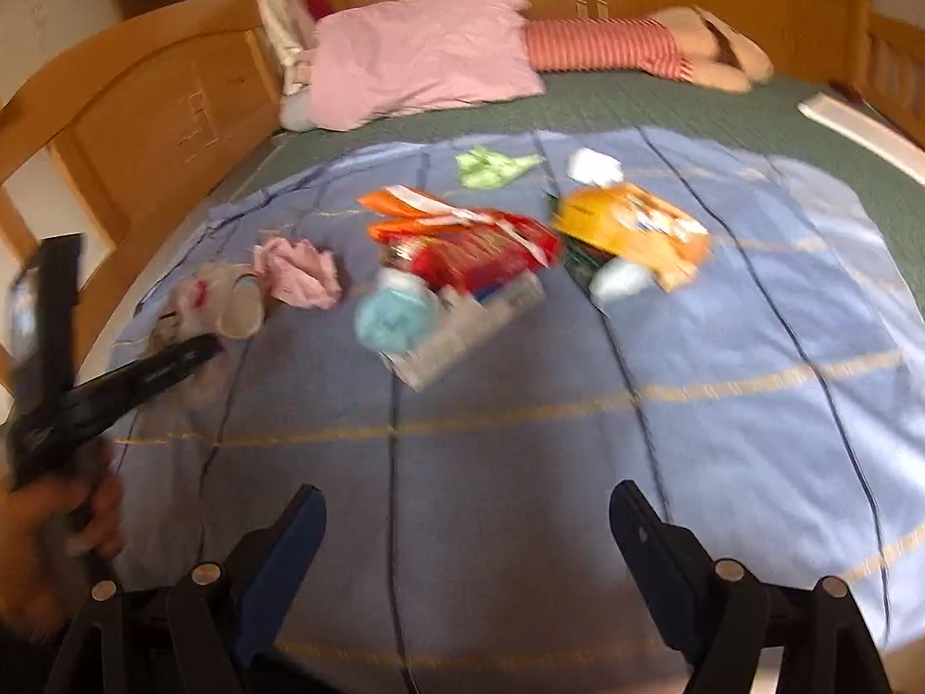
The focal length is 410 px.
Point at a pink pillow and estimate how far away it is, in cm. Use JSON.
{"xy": [422, 57], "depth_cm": 66.5}
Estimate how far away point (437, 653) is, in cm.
19.8
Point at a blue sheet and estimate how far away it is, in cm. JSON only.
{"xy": [543, 446], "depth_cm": 25.9}
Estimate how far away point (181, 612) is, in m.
0.055
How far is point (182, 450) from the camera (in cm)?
30.7
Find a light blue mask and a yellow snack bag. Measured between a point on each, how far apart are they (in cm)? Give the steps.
Light blue mask: at (395, 319), depth ≈ 28.5 cm
Yellow snack bag: at (630, 225), depth ≈ 27.2 cm
Difference across the image ≈ 18.4 cm
Depth difference = 28.5 - 27.2 = 1.3 cm
Straight-line distance = √(difference across the image² + depth difference²) = √(18.4² + 1.3²) = 18.4 cm
